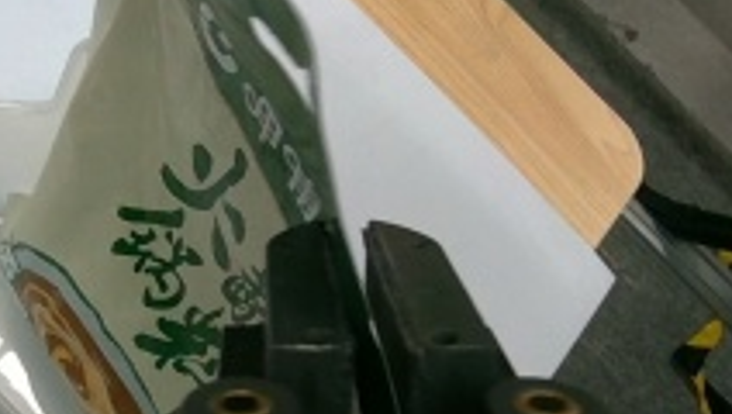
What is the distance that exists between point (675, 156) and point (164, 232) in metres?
1.273

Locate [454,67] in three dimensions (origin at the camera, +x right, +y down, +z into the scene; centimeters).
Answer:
(3.9, -6.3, 35.0)

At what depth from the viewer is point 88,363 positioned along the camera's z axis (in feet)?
0.556

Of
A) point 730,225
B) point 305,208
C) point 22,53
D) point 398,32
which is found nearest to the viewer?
point 305,208

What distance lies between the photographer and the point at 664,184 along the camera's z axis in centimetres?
126.7

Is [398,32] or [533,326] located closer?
[533,326]

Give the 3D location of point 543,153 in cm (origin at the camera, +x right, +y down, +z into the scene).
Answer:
(7.9, -2.4, 35.3)

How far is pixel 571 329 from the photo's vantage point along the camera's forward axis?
11.79 inches

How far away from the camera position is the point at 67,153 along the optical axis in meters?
0.159

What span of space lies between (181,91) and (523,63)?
262mm

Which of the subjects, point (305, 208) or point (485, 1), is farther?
point (485, 1)

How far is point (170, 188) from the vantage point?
148 millimetres

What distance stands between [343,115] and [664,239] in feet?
3.382

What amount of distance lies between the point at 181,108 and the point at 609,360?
1071mm

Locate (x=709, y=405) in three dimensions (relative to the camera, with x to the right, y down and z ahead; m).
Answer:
(0.501, 0.293, 1.150)

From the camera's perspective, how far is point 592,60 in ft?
4.273

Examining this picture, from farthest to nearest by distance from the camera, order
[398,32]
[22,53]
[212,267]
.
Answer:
[398,32] > [22,53] > [212,267]

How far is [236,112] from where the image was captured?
0.359ft

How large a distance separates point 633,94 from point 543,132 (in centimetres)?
103.2

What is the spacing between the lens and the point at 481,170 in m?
0.311

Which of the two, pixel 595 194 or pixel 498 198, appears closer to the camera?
pixel 498 198

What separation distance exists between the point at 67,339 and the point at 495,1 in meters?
0.278

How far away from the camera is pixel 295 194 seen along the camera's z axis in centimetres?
10.2
